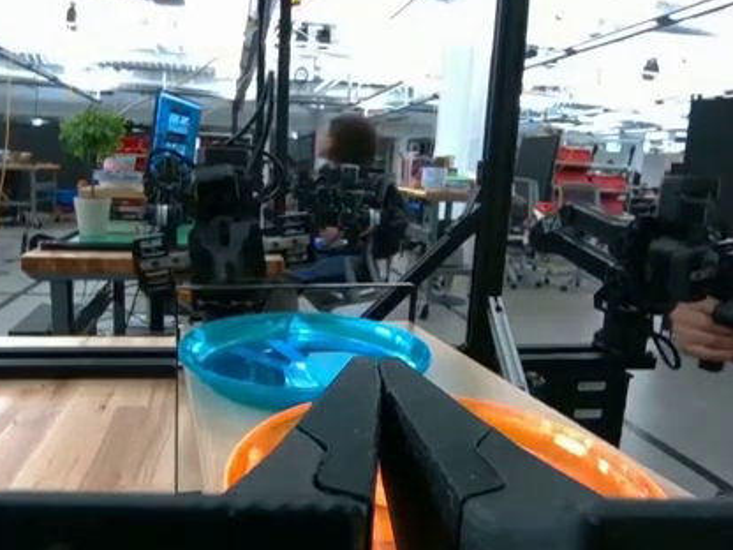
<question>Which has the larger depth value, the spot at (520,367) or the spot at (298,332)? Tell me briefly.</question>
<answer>The spot at (520,367), by depth.</answer>
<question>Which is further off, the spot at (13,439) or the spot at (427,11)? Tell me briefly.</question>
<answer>The spot at (427,11), I'd say.</answer>
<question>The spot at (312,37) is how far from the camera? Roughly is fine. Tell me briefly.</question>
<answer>Somewhere near 495 centimeters.</answer>
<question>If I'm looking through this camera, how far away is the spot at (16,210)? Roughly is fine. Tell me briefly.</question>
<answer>The spot at (16,210) sits about 530 centimeters away.</answer>
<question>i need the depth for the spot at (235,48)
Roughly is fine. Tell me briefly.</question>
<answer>497 centimeters or so.</answer>
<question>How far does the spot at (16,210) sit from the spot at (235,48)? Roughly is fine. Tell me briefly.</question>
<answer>It comes to 264 centimeters.</answer>
